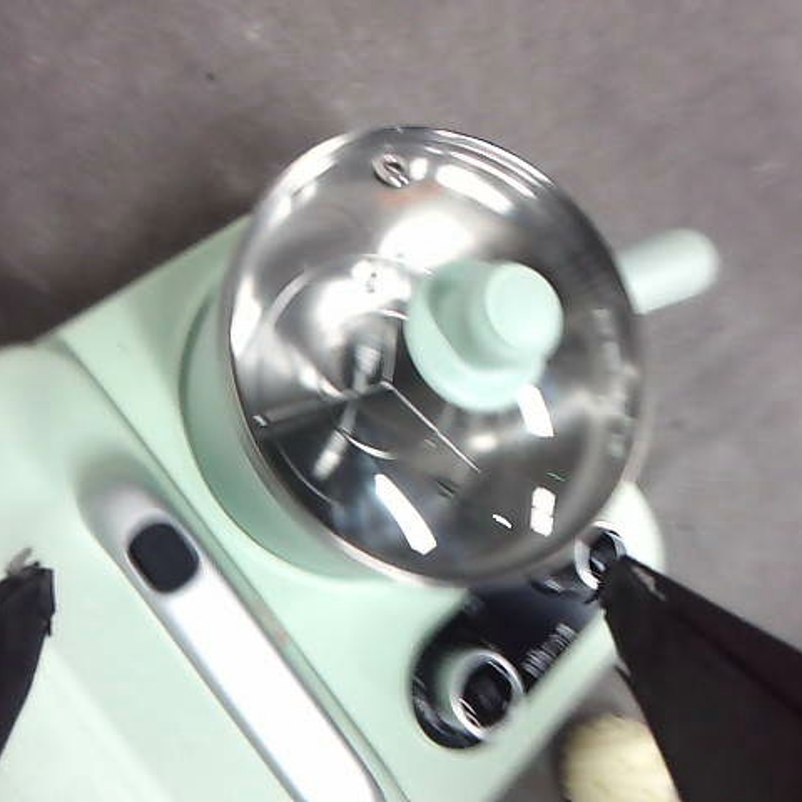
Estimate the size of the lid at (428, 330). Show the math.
Actual size ≈ 15.3 cm
Endpoints: (381, 131), (487, 578)
Size in the image = √((487 − 381)² + (578 − 131)²) = 459 px
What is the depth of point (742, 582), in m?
0.460
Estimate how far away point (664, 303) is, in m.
0.341
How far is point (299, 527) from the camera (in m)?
0.242
